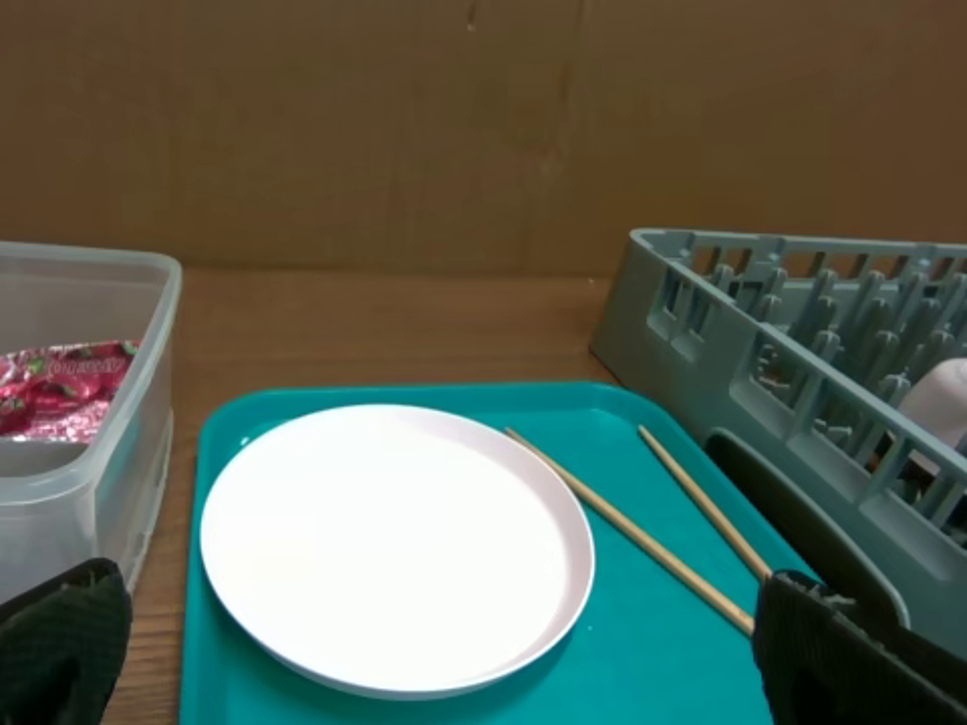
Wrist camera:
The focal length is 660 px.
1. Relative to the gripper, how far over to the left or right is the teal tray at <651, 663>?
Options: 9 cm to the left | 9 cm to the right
9 cm to the right
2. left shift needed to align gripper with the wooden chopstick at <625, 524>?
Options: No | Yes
No
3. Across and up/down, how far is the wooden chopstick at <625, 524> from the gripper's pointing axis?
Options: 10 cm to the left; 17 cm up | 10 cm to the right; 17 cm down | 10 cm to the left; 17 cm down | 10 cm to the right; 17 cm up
10 cm to the right; 17 cm down
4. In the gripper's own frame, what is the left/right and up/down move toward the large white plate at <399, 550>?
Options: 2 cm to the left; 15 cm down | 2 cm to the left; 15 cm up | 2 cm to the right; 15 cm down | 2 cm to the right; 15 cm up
2 cm to the left; 15 cm down
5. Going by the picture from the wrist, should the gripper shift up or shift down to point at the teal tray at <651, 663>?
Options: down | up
down
